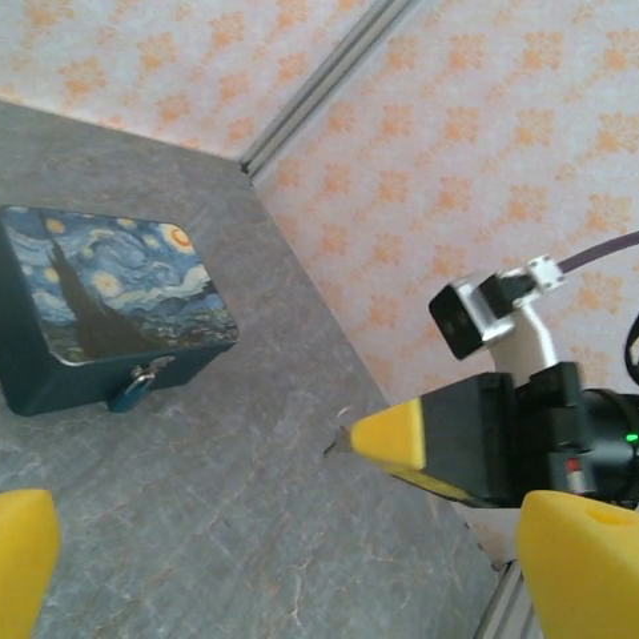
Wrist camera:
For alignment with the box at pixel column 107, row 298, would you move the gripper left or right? I'd say left.
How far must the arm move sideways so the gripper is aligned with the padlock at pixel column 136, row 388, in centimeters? Around 11.4 centimeters left.
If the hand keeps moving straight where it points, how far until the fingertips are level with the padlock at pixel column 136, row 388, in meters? The padlock at pixel column 136, row 388: 0.264 meters.
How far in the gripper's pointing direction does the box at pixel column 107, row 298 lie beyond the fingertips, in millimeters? The box at pixel column 107, row 298: 267 millimeters.
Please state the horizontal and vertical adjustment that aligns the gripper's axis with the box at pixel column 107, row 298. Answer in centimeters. It's 12.7 centimeters left and 7.4 centimeters down.
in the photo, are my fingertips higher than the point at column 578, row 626 Yes.
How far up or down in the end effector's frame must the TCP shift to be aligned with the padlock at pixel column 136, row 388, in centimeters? Move the gripper 14.7 centimeters down.
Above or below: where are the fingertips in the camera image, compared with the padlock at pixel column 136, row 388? The fingertips appear below the padlock at pixel column 136, row 388 in the camera image.
